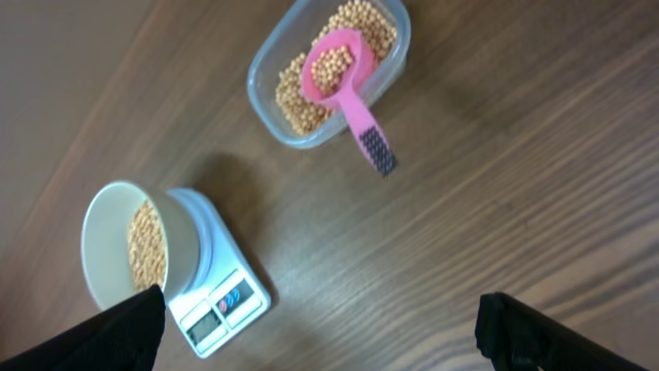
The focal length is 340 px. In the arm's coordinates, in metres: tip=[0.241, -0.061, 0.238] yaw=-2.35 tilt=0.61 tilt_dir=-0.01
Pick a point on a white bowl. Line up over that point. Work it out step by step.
White bowl: pixel (117, 200)
Going straight down, the gripper lands at: (441, 221)
Offset right in the image ≈ -0.386 m
Offset up in the image ≈ 0.012 m
Image right, in the arm's axes = (cos(yaw), sin(yaw)) = (cos(-2.35), sin(-2.35)) = (-0.703, -0.711)
Image up, in the arm's axes = (-sin(yaw), cos(yaw)) = (0.711, -0.703)
Move = offset right · image right + offset up · image up = -0.386 · (-0.703, -0.711) + 0.012 · (0.711, -0.703) = (0.280, 0.266) m
Target = tip + move = (0.241, -0.061) + (0.280, 0.266) = (0.521, 0.205) m
Distance to move = √(0.280² + 0.266²) = 0.386 m
Lined up to begin with (within 0.02 m)? 0.386 ≥ 0.02, so no
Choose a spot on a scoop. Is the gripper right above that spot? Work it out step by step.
Scoop: pixel (346, 101)
Going straight down, the gripper lands at: (441, 221)
Offset right in the image ≈ -0.069 m
Offset up in the image ≈ 0.105 m
Image right, in the arm's axes = (cos(yaw), sin(yaw)) = (cos(-2.35), sin(-2.35)) = (-0.703, -0.711)
Image up, in the arm's axes = (-sin(yaw), cos(yaw)) = (0.711, -0.703)
Move = offset right · image right + offset up · image up = -0.069 · (-0.703, -0.711) + 0.105 · (0.711, -0.703) = (0.123, -0.025) m
Target = tip + move = (0.241, -0.061) + (0.123, -0.025) = (0.364, -0.086) m
Distance to move = √(0.123² + (-0.025)²) = 0.126 m
Lined up (within 0.02 m)? 0.126 ≥ 0.02, so no
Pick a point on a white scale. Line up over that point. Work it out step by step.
White scale: pixel (216, 308)
Going straight down, the gripper lands at: (441, 221)
Offset right in the image ≈ -0.276 m
Offset up in the image ≈ -0.128 m
Image right, in the arm's axes = (cos(yaw), sin(yaw)) = (cos(-2.35), sin(-2.35)) = (-0.703, -0.711)
Image up, in the arm's axes = (-sin(yaw), cos(yaw)) = (0.711, -0.703)
Move = offset right · image right + offset up · image up = -0.276 · (-0.703, -0.711) + (-0.128) · (0.711, -0.703) = (0.103, 0.286) m
Target = tip + move = (0.241, -0.061) + (0.103, 0.286) = (0.344, 0.225) m
Distance to move = √(0.103² + 0.286²) = 0.304 m
Lined up to begin with (within 0.02 m)? 0.304 ≥ 0.02, so no
